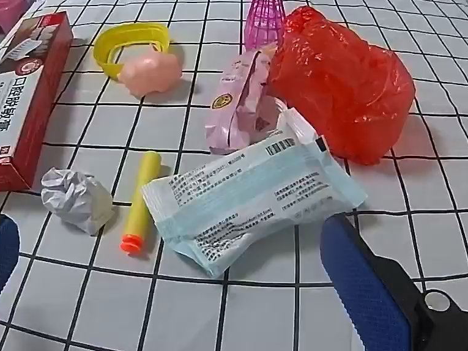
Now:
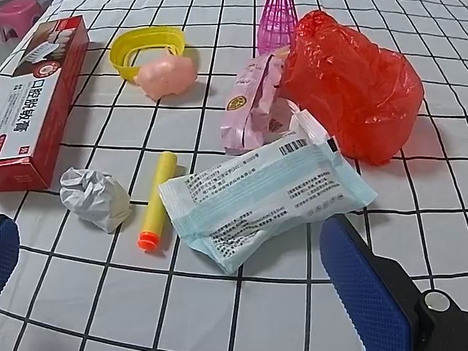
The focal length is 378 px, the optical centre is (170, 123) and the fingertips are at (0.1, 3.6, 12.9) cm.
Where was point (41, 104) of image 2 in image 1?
[22, 103]
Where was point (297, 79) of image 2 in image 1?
[285, 76]
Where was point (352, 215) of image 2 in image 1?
[346, 216]
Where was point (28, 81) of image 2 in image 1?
[10, 79]
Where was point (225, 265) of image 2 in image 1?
[210, 268]
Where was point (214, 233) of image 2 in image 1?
[199, 235]
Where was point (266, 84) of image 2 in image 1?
[253, 81]
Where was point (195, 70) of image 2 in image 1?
[180, 67]
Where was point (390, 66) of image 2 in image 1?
[381, 63]
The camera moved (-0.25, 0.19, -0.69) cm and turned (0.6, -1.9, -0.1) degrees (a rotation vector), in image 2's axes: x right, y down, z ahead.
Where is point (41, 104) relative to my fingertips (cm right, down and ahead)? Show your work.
Match in image 1: (22, 103)
Lens distortion: small
Corrected for the turn = (22, 103) rotated by (-0.6, 1.9, 0.1) degrees = (36, 107)
Parallax in x = 36 - 41 = -5 px, too small to triangulate
Depth ≈ 27.5 cm
Right of the camera ≈ -9.8 cm
Down from the camera ≈ -1.4 cm
Offset = (right, down, depth) - fingertips = (-9.8, -1.4, 27.5) - (0.1, 3.6, 12.9) = (-9.9, -5.0, 14.6) cm
If I closed now, would that point be between the fingertips? no
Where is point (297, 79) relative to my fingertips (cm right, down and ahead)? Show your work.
Match in image 1: (285, 76)
Lens distortion: small
Corrected for the turn = (285, 76) rotated by (-0.6, 1.9, 0.1) degrees = (299, 80)
Parallax in x = 299 - 297 = 2 px, too small to triangulate
Depth ≈ 23.3 cm
Right of the camera ≈ 8.2 cm
Down from the camera ≈ -2.8 cm
Offset = (right, down, depth) - fingertips = (8.2, -2.8, 23.3) - (0.1, 3.6, 12.9) = (8.1, -6.4, 10.4) cm
If I closed now, would that point be between the fingertips? no
